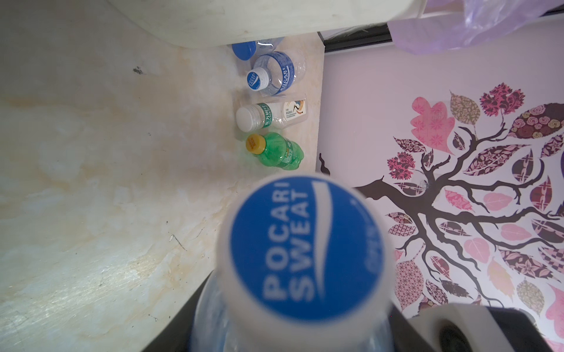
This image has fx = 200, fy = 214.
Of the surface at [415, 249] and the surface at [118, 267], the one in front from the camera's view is the surface at [118, 267].
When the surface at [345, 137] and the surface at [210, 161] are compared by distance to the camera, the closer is the surface at [210, 161].
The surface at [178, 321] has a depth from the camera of 6.3 cm.
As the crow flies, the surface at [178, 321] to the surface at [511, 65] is 84.3 cm.
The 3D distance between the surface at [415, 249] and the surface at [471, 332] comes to 65.1 cm.
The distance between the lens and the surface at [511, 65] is 52.4 cm.
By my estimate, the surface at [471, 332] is 9.6 cm from the camera.
